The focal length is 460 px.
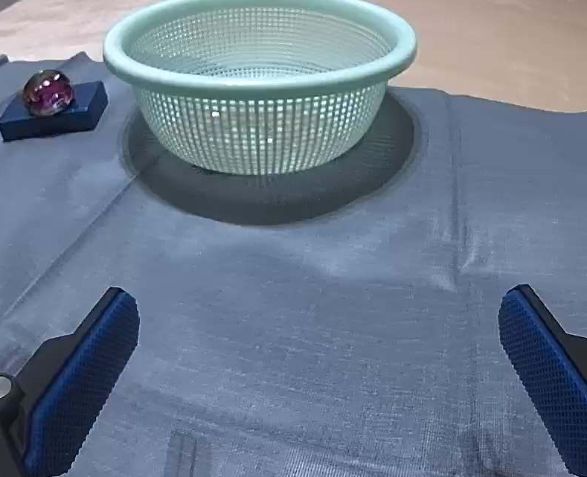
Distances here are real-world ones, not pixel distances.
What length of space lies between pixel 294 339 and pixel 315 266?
4.6 centimetres

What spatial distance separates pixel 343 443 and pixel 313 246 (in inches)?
4.25

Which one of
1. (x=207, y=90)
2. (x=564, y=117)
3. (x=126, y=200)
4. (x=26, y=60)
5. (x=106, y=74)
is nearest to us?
(x=207, y=90)

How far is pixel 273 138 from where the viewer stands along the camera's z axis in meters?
0.241

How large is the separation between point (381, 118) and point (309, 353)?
199 mm

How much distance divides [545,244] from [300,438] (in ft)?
0.532

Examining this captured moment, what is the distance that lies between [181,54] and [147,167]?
116 mm

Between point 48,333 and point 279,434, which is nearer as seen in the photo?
point 279,434

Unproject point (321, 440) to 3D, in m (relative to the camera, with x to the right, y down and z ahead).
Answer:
(0.009, 0.073, 0.154)

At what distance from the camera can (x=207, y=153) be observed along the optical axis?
25.8 centimetres

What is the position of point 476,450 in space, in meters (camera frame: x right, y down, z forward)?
(0.064, 0.079, 0.145)

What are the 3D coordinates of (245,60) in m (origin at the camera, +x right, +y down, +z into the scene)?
(-0.043, -0.151, 0.372)

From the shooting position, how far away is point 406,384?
0.171 m

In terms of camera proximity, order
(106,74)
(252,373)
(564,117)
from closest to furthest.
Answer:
(252,373) < (564,117) < (106,74)

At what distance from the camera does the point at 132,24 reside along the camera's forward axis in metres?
0.283

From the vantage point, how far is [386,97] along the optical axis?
1.130 ft

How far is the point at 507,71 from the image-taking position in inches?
15.49

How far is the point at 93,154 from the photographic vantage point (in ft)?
0.970

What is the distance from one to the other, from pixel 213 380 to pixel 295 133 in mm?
137

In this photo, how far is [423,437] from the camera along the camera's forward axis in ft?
0.496

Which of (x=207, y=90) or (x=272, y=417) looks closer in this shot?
(x=272, y=417)

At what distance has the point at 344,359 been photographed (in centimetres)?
18.2
